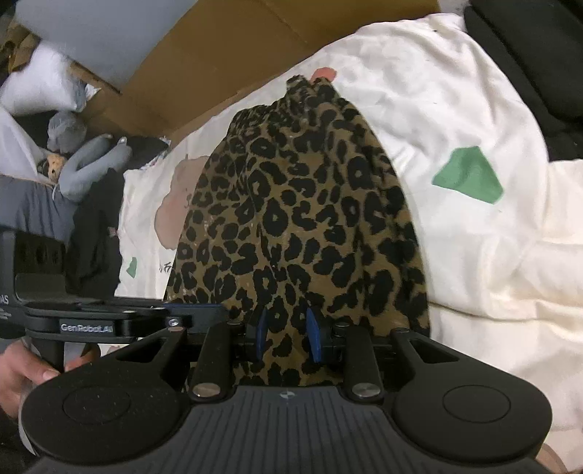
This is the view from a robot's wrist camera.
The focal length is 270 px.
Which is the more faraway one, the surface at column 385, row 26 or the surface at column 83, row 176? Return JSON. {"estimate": "surface at column 83, row 176"}
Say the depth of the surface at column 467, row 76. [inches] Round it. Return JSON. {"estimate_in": 7}
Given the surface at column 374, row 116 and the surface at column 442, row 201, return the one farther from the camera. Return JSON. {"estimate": "surface at column 374, row 116"}
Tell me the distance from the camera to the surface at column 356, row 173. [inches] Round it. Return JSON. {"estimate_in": 7}
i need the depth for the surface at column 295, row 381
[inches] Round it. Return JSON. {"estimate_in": 7}
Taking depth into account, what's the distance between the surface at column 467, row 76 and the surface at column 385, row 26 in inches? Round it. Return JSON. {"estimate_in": 6}
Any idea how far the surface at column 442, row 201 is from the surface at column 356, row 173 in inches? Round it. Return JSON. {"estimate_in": 3}
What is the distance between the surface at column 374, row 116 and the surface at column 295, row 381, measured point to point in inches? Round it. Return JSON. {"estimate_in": 10}
